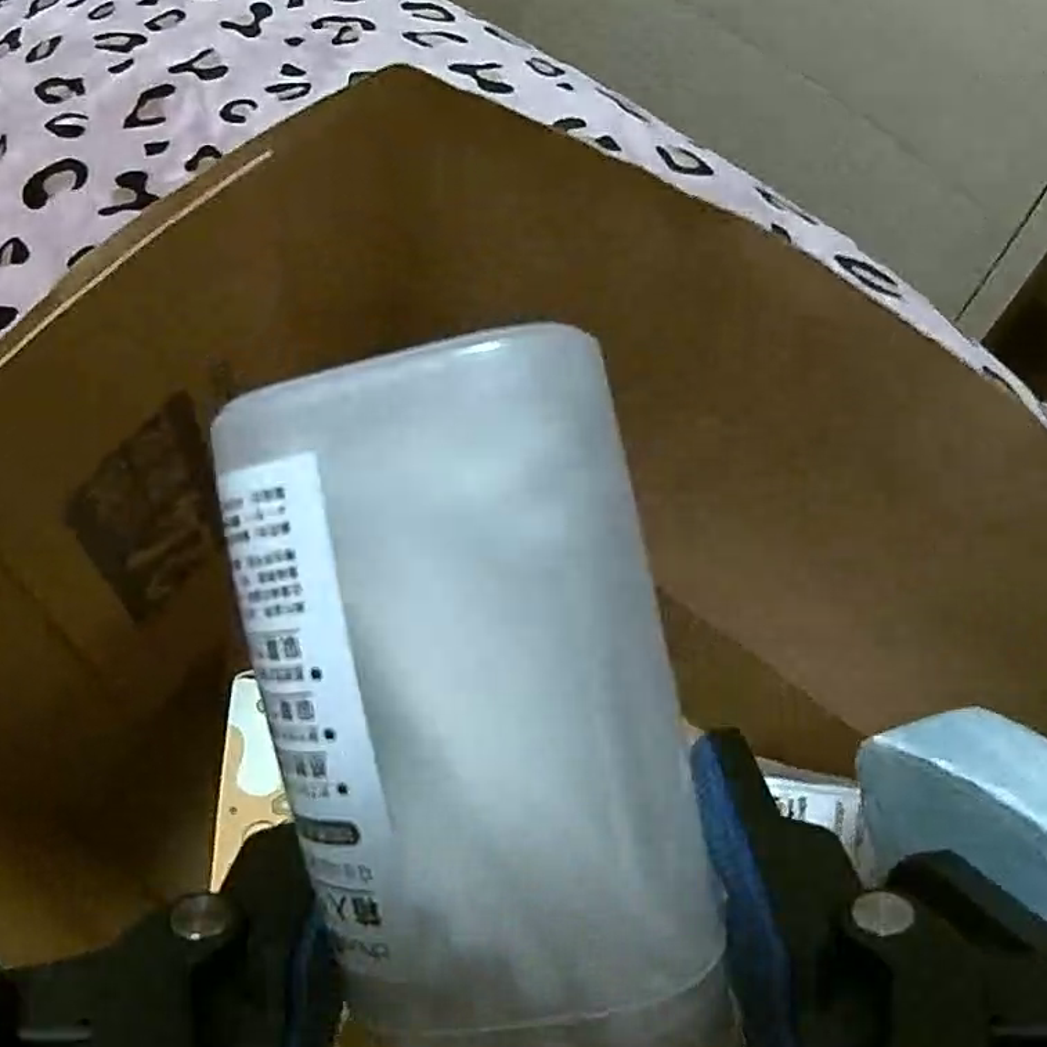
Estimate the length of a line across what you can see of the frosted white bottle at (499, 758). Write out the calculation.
Physical size ≈ 3.8 cm
Endpoints: (290, 807), (681, 716)
Size in the image = √((681 - 290)² + (807 - 716)²) = 401 px
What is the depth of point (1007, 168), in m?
0.738
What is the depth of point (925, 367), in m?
0.129
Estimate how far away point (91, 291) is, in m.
0.097
